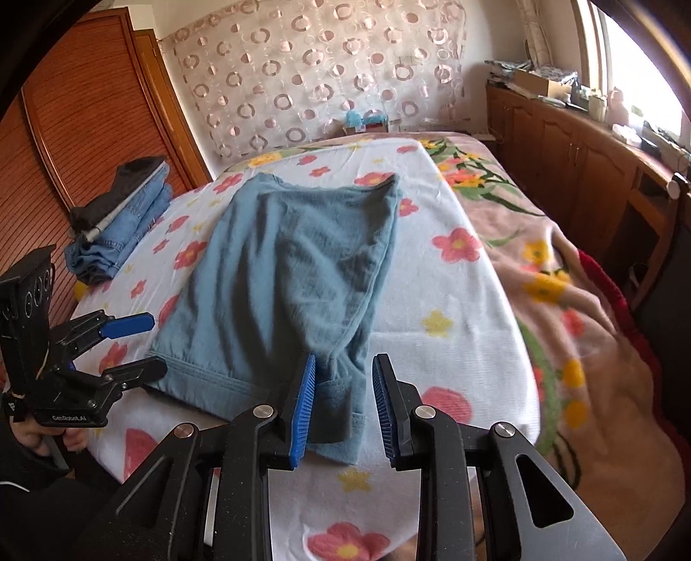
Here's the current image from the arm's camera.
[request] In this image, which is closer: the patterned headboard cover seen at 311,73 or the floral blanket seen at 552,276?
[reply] floral blanket
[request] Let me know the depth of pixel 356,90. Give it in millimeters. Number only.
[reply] 1535
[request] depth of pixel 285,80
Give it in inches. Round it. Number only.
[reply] 58
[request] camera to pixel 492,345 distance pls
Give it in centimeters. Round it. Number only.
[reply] 14
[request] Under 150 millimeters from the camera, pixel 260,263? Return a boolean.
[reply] false
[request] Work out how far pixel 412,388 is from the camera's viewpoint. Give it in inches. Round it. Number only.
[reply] 4
